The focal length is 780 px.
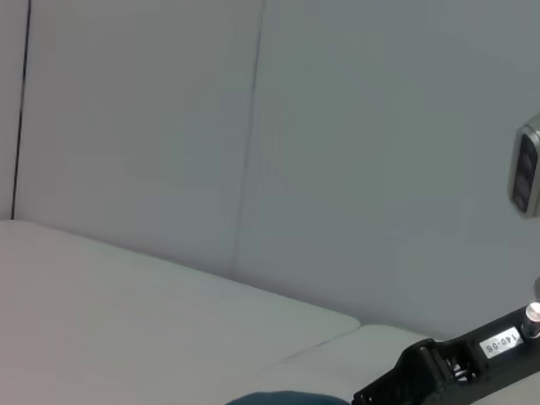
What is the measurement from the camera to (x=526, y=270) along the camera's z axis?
0.839 meters

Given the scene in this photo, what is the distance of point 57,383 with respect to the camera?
62.8 cm

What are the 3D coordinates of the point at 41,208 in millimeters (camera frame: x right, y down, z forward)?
(-341, 9, 1188)

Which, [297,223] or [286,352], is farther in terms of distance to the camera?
[297,223]

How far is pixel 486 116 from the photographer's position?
846 mm

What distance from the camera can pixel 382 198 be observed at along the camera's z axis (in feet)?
3.006

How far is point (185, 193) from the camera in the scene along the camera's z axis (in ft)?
3.481

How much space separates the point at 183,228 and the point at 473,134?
0.418m

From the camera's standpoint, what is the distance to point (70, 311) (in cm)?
80.9

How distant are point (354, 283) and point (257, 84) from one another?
0.278 metres

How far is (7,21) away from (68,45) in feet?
0.305

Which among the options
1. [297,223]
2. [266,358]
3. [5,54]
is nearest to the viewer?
[266,358]

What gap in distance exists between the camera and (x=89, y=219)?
1.147 meters

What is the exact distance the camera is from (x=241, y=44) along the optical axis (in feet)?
3.271

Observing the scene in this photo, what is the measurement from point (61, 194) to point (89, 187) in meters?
0.055

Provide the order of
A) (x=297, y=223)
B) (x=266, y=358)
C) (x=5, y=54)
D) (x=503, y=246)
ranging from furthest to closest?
(x=5, y=54) > (x=297, y=223) > (x=503, y=246) > (x=266, y=358)

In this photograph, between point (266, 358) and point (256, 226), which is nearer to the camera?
point (266, 358)

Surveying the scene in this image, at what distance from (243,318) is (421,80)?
0.333 metres

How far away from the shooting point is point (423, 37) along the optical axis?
87.4 centimetres

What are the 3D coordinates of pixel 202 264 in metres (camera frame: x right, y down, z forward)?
(-0.090, 0.083, 1.055)

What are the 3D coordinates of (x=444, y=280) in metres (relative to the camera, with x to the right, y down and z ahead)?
(0.197, 0.089, 0.886)

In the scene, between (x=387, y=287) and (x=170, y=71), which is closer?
(x=387, y=287)

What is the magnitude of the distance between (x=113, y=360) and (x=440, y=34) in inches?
19.31
